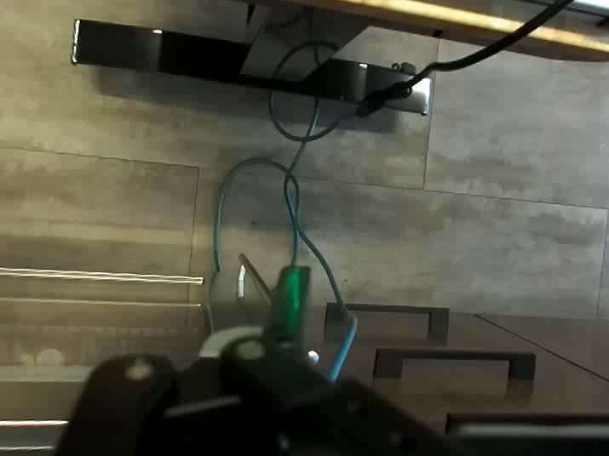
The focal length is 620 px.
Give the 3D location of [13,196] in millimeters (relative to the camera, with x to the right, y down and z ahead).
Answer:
(-441, -48, 996)

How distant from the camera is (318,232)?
1.082m

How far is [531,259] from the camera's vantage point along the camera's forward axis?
1161mm

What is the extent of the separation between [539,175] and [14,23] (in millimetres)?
922

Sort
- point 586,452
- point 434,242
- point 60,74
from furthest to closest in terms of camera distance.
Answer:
point 434,242 > point 60,74 > point 586,452

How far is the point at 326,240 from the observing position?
108.5 cm

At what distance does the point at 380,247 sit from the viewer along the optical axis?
110.5cm

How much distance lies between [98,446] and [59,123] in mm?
995

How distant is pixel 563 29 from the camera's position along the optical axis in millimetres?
502

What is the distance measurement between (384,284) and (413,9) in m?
0.685

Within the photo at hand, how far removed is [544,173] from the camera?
3.788 ft

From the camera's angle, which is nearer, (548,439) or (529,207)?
(548,439)

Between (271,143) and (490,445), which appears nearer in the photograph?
(490,445)

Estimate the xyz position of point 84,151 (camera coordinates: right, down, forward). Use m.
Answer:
(-0.341, -0.119, 1.011)

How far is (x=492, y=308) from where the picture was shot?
3.778 feet

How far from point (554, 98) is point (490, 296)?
0.396 m

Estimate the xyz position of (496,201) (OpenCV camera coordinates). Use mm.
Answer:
(360, -50, 1141)

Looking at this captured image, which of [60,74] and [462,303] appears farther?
[462,303]

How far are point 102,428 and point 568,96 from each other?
1.215m

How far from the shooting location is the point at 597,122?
1.165 metres

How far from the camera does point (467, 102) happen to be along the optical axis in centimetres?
111.9

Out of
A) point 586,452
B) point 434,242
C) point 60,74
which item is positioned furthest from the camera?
point 434,242

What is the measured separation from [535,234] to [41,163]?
865 mm
